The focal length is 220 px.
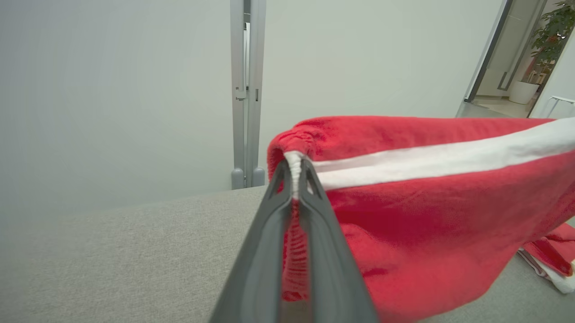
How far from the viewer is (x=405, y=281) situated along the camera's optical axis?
5.72 inches

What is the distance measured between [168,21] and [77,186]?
0.497 metres

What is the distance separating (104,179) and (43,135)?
169 mm

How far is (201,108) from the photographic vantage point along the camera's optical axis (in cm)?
59.7

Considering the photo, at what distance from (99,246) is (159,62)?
0.417 m

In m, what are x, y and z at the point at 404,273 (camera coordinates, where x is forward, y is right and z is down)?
(0.144, 0.079, 0.080)

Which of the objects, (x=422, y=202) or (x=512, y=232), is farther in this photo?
(x=512, y=232)

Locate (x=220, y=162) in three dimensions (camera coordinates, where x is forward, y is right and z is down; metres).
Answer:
(0.688, -0.209, 0.025)

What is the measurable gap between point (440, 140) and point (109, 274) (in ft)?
1.169

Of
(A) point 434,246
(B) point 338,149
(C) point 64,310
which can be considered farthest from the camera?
(C) point 64,310

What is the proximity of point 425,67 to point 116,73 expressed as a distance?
0.964 metres

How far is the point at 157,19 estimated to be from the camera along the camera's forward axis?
0.476 metres

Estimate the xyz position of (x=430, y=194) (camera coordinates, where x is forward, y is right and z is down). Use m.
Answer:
(0.125, 0.083, 0.024)

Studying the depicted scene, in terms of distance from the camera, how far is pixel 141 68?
0.507m

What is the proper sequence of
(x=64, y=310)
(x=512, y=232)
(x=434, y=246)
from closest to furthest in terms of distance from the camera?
(x=434, y=246) → (x=512, y=232) → (x=64, y=310)

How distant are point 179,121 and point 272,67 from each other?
0.292 metres

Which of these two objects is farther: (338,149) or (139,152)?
(139,152)

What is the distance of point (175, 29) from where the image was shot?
49.6cm

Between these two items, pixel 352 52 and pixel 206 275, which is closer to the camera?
pixel 206 275

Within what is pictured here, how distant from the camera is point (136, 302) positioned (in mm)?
221

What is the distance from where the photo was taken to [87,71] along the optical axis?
47.1 cm

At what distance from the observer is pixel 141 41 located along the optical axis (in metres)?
0.483

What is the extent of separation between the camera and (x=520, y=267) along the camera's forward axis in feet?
1.016
